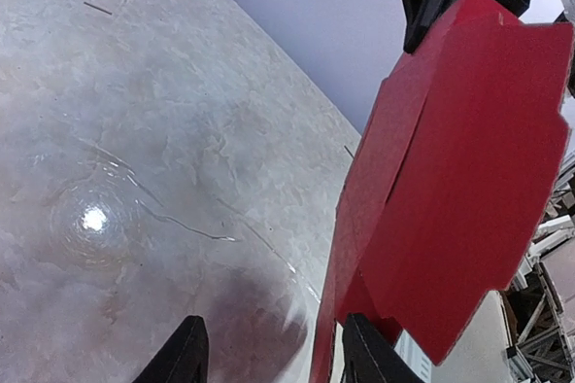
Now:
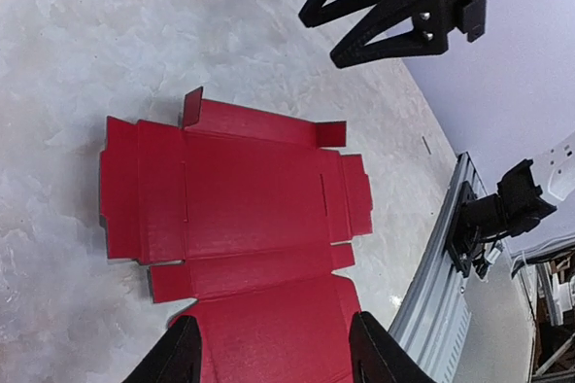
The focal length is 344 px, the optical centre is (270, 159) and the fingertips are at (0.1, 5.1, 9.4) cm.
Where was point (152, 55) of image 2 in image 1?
[90, 110]
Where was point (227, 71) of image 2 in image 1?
[157, 116]
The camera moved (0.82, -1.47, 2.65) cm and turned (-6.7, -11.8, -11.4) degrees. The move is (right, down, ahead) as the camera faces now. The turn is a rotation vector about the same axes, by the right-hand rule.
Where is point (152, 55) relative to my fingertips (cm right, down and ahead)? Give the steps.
In image 1: (90, 110)
Lens distortion: too large to triangulate
Estimated depth ≈ 22.7 cm
Right of the camera ≈ -8.3 cm
Down from the camera ≈ -7.3 cm
Offset = (right, down, depth) - fingertips = (-8.3, -7.3, 22.7) - (0.1, 5.1, 9.4) = (-8.4, -12.4, 13.3) cm
If I closed now, would that point be between the fingertips? no
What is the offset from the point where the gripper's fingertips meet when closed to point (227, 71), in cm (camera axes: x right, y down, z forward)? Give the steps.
In image 1: (157, 116)
Lens distortion: too large to triangulate
Estimated depth ≈ 27.1 cm
Right of the camera ≈ -3.4 cm
Down from the camera ≈ -7.1 cm
Offset = (right, down, depth) - fingertips = (-3.4, -7.1, 27.1) - (0.1, 5.1, 9.4) = (-3.5, -12.2, 17.7) cm
If I closed now, would that point be between the fingertips? no
